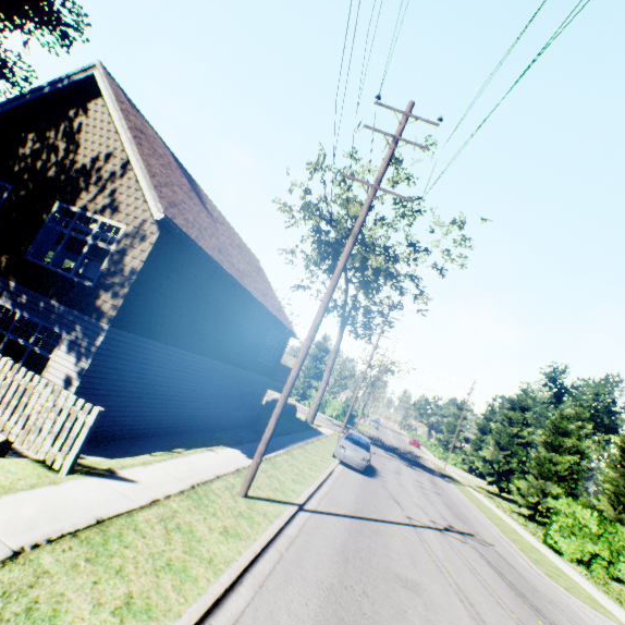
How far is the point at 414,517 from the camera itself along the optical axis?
13552 mm

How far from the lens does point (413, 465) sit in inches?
1277

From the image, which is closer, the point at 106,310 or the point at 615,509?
the point at 106,310

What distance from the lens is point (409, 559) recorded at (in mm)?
9106

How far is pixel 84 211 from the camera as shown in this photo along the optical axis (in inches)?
438

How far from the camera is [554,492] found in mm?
27113

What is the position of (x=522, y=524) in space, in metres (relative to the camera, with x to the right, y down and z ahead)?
(15.05, 15.22, 24.20)

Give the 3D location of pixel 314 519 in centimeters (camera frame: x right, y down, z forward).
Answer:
(5, 554, 909)

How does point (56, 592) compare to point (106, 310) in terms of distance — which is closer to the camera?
point (56, 592)

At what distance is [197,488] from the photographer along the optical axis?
25.5ft

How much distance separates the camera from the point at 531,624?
8164 mm

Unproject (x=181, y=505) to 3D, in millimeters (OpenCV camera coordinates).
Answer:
(-2549, 3774, 6696)

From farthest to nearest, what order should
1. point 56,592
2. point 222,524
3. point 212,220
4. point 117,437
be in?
point 212,220 > point 117,437 > point 222,524 > point 56,592

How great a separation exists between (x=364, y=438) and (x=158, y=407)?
11.8 m

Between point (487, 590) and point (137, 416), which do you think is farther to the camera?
point (137, 416)

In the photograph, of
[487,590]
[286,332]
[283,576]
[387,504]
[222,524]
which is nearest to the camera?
[283,576]

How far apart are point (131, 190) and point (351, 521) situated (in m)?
12.1

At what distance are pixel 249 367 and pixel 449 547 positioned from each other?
1258cm

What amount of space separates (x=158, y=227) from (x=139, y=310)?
2.57 metres

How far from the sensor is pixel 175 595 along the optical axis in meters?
4.38

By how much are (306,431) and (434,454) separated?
4684cm

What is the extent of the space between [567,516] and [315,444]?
14.7m

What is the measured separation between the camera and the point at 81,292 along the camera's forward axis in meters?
10.3
